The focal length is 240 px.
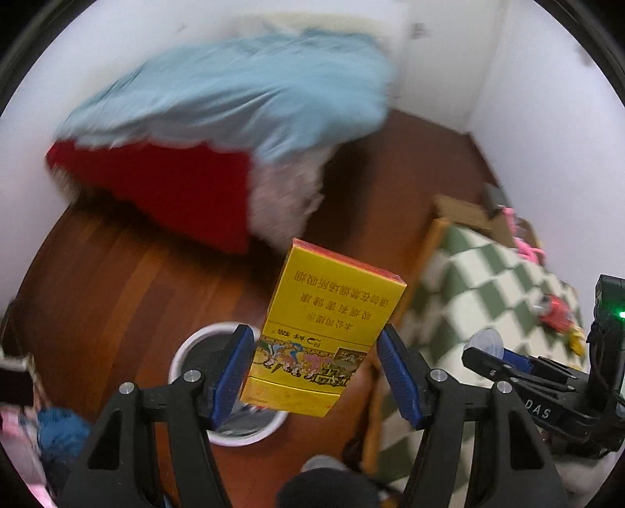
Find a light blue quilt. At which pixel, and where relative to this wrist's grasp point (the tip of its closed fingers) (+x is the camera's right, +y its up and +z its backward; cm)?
(242, 90), offset (-14.0, 37.6, -23.0)

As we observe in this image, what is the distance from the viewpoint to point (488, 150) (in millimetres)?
1601

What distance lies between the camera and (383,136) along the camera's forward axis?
5.165 feet

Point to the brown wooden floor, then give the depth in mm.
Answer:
[129,281], 761 mm

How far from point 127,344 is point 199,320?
1.029 feet

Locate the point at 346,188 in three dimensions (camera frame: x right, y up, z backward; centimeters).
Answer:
(15.7, 38.6, -114.1)

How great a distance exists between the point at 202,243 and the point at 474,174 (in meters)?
1.999

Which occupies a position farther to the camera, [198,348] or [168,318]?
[168,318]

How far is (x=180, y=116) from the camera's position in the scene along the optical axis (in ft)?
1.323

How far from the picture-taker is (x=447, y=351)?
0.331 m

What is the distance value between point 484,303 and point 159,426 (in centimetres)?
93.3

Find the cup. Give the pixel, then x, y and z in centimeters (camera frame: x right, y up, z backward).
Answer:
[486,342], at (16.9, -7.5, -18.5)

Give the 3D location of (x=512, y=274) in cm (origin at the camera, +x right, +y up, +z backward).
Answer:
(45.9, -1.8, -42.1)

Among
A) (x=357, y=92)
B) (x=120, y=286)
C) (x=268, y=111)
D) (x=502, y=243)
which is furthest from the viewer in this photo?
(x=502, y=243)

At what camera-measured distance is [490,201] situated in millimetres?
1236

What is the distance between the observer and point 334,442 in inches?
22.65

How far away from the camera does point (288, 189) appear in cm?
53.0

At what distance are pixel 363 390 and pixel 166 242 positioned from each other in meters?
0.939

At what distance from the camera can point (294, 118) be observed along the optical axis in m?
0.356

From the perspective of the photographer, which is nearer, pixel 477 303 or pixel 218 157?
pixel 477 303
